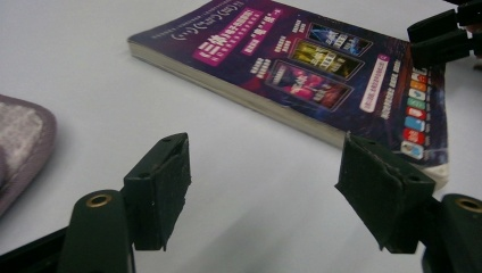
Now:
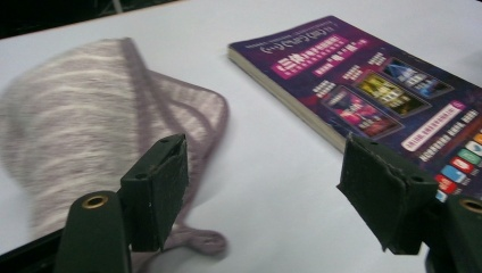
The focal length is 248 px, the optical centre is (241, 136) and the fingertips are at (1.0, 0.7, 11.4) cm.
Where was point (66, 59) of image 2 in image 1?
out of view
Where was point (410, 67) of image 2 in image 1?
[331, 30]
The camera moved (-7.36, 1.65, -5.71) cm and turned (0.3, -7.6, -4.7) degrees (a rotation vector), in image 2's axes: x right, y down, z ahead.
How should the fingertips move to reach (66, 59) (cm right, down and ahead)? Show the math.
In image 1: out of view, so can't triangulate
Depth ~ 14.7 cm
Right of the camera = (x - centre x) * depth / focal length = (66 - 241) * 14.7 / 248 = -10.4 cm
Down from the camera = (y - centre y) * depth / focal length = (59 - 136) * 14.7 / 248 = -4.6 cm
From the fingertips = (right, down, depth) - fingertips = (-10.4, -4.6, 14.7) - (1.0, 0.7, 11.4) = (-11.4, -5.3, 3.3) cm
Between the fingers? no
